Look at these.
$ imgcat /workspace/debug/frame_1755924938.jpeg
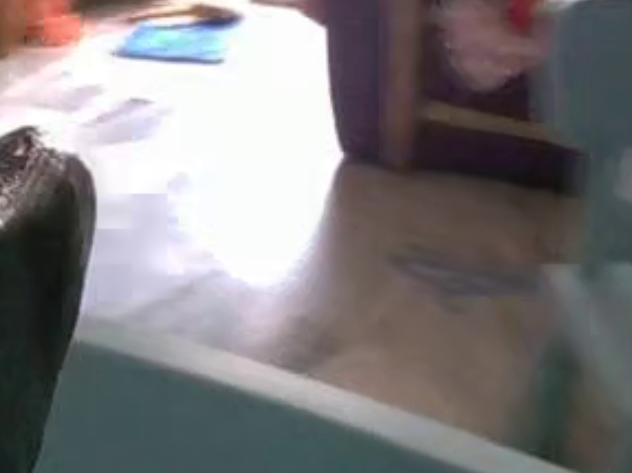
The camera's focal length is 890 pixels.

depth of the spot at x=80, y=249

Around 9.7 cm.

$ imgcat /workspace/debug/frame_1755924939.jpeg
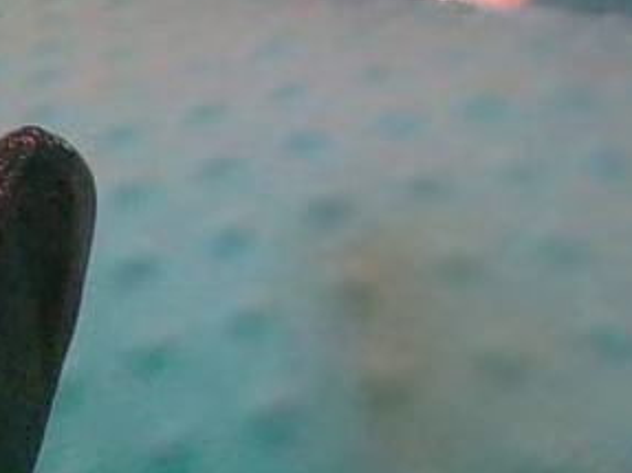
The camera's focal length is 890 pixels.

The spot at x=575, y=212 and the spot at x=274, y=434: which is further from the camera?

The spot at x=575, y=212.

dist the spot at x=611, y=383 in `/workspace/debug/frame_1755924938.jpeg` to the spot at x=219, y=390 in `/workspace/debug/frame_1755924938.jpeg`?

Around 64.8 cm.

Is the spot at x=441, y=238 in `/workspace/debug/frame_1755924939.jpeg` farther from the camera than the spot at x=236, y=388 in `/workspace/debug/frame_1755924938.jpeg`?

No.

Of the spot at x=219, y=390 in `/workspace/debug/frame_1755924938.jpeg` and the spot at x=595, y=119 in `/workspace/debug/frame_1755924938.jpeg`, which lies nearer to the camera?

The spot at x=219, y=390 in `/workspace/debug/frame_1755924938.jpeg`.

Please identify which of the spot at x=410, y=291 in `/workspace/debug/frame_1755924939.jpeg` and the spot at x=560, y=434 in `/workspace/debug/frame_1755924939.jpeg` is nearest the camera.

The spot at x=560, y=434 in `/workspace/debug/frame_1755924939.jpeg`.

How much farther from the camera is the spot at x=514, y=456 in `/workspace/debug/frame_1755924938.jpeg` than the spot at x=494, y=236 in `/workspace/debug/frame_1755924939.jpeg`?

22.8 cm.

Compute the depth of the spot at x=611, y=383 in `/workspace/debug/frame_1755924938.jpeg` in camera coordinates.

Around 95.8 cm.

